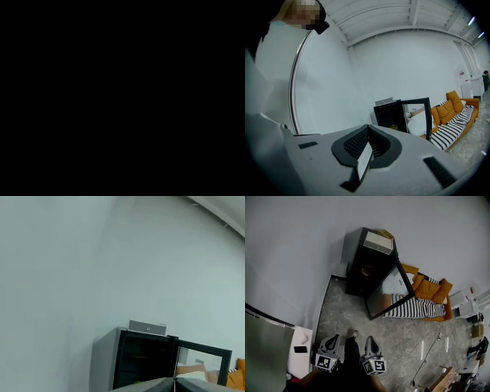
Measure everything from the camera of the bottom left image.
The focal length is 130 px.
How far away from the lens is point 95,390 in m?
0.978

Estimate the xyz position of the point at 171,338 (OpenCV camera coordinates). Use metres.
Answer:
(0.312, 0.295, 0.790)

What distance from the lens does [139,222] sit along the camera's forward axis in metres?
1.323

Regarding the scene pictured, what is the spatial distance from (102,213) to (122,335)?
0.924m

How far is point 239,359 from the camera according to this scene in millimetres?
1133

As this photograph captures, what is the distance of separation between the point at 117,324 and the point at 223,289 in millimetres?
1332

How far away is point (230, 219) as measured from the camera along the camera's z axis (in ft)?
4.396

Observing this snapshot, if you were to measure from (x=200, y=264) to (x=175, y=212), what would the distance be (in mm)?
745

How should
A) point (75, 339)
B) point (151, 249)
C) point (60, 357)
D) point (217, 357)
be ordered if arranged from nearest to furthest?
point (217, 357)
point (60, 357)
point (75, 339)
point (151, 249)

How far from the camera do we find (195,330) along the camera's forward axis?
3.842 feet

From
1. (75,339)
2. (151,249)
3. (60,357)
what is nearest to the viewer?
(60,357)

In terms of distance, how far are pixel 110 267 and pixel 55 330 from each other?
69.4cm

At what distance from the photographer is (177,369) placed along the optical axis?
2.285ft

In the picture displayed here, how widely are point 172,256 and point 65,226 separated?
1.064 metres

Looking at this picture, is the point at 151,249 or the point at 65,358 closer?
the point at 65,358

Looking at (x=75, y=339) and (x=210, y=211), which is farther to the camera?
(x=210, y=211)

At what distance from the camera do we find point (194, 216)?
1452 millimetres

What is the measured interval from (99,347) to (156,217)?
143.3cm

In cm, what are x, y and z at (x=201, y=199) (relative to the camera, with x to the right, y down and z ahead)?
(91.5, -130.6, 133.9)

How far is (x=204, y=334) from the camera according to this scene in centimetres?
117.2

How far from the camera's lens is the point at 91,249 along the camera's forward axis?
104.6cm

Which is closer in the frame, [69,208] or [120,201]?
[69,208]

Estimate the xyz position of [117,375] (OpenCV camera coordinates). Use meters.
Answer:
(-0.057, 0.492, 0.728)
